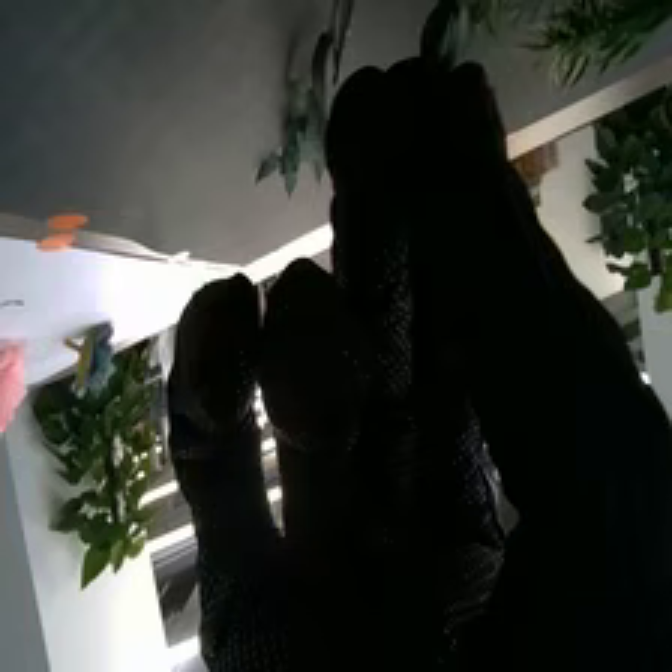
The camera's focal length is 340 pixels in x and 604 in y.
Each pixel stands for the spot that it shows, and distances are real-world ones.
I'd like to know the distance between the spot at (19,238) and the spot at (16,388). 16.7 centimeters
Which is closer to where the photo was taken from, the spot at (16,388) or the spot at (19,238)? the spot at (19,238)
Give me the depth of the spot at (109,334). 31.2 centimeters
